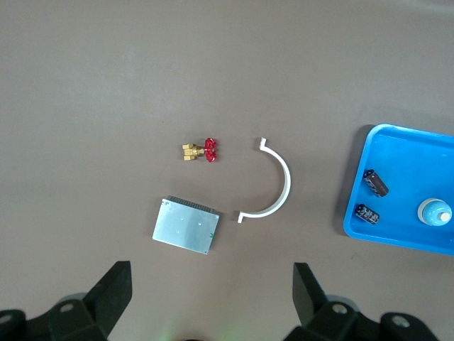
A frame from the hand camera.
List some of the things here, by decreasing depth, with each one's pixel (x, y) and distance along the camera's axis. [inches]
1. blue tray: [416, 166], 24.6 in
2. black cylindrical capacitor: [362, 211], 24.4 in
3. white curved handle: [285, 192], 24.2 in
4. silver metal box: [180, 222], 24.1 in
5. blue bottle: [433, 212], 24.1 in
6. black cylindrical capacitor: [370, 177], 23.7 in
7. brass valve: [191, 151], 23.4 in

